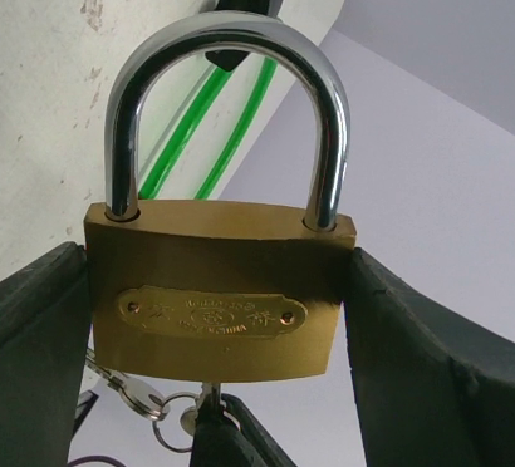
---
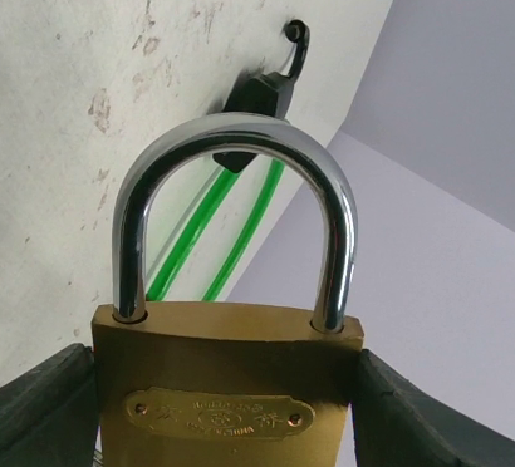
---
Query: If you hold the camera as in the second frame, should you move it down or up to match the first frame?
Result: Down.
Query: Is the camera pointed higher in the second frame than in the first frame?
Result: Yes.
